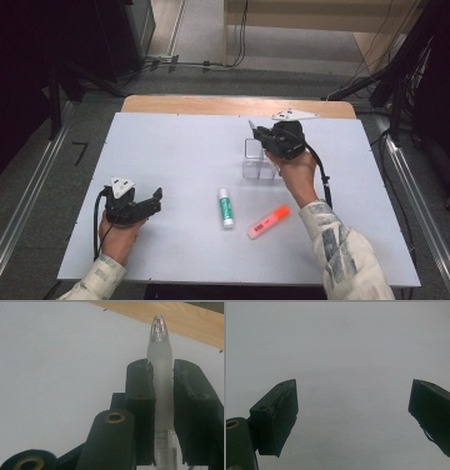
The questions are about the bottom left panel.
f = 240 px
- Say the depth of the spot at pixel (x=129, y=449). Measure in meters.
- 0.062 m.
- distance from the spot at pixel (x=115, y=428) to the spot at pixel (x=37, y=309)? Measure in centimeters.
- 41.6 cm.
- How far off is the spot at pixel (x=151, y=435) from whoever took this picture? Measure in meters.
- 0.081 m.
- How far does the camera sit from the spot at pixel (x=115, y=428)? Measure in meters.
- 0.070 m.
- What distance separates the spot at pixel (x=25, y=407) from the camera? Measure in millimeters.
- 304 mm.
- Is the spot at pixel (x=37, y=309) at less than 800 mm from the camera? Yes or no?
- Yes.
